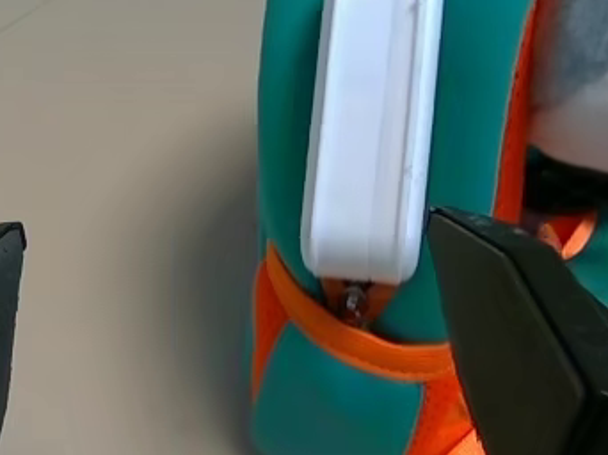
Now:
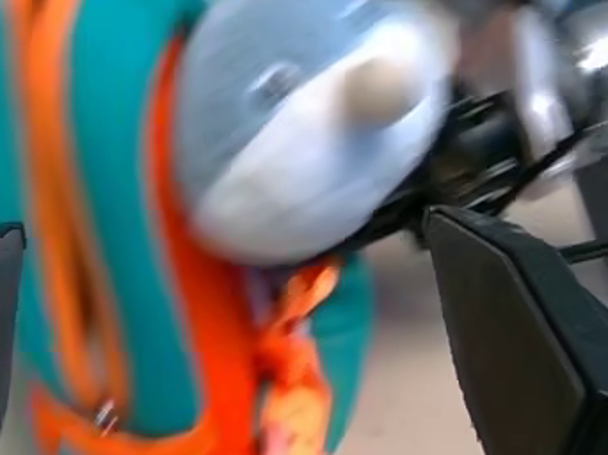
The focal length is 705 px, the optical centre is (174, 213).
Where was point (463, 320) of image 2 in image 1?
on the gripper
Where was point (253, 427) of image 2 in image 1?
hidden
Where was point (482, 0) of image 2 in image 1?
out of view
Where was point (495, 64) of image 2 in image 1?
out of view
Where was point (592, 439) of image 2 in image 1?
on the gripper
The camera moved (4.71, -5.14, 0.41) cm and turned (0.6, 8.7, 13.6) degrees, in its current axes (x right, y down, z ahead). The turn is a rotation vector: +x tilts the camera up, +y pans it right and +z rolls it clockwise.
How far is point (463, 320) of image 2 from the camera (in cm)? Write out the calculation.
Match in image 1: it moves with the camera, so can't triangulate
Depth ≈ 10.6 cm
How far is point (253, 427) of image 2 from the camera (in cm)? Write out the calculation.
Match in image 1: hidden, so can't triangulate
Depth ≈ 25.6 cm
